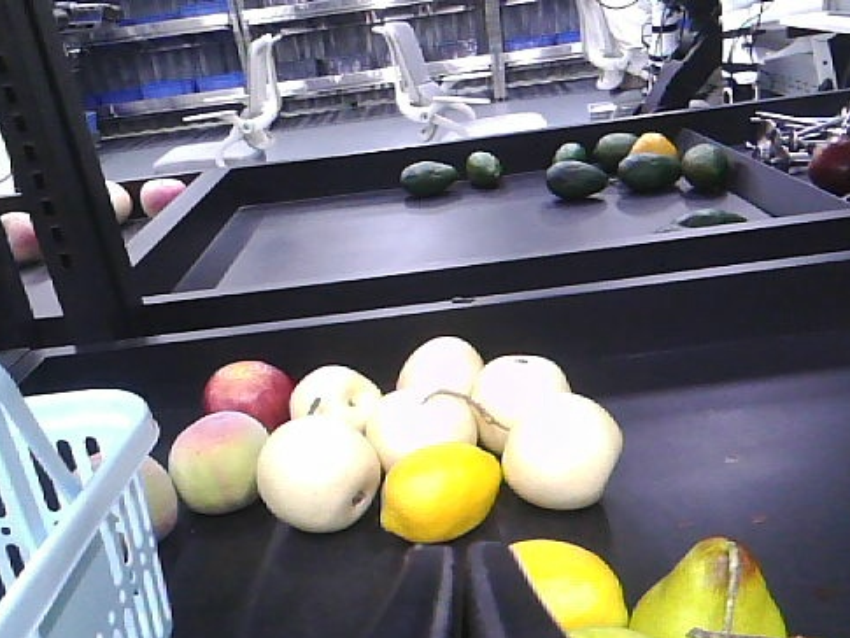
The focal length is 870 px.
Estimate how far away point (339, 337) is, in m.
0.823
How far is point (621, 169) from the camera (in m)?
1.381
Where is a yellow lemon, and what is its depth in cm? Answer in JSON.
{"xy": [651, 141], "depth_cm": 139.6}
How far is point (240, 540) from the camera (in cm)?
63.3
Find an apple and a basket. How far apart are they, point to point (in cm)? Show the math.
Apple: pixel (319, 472), depth ~ 59.2 cm
Basket: pixel (34, 621), depth ~ 34.0 cm
Gap in the image plane ~ 8.0 cm
Depth gap = 59.2 - 34.0 = 25.2 cm
Straight-line distance = sqrt(gap in the image plane**2 + depth gap**2) = sqrt(8.0**2 + 25.2**2) = 26.4 cm
